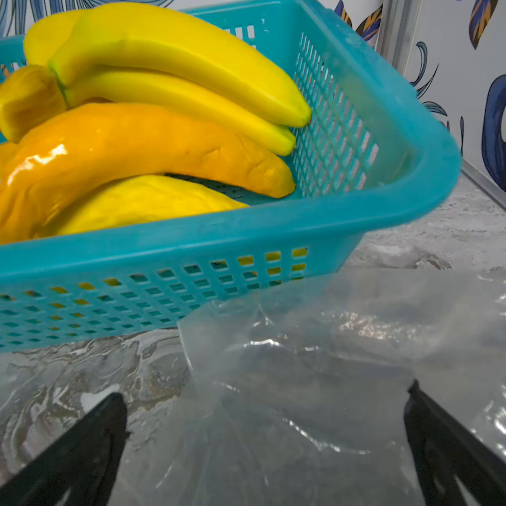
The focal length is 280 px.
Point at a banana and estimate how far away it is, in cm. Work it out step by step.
Pixel: (127, 34)
Opposite edges: (67, 39), (289, 77)
Apparent size = √((289 − 67)² + (77 − 39)²) = 225 px
True size ≈ 14.2 cm
Distance from the camera = focal length × true size ÷ apparent size = 280 × 14.2 ÷ 225 = 17.7 cm
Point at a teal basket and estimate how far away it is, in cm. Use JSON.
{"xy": [374, 160], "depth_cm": 13.6}
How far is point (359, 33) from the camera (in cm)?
39.1
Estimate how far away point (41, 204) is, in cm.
13.8
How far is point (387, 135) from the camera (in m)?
0.125
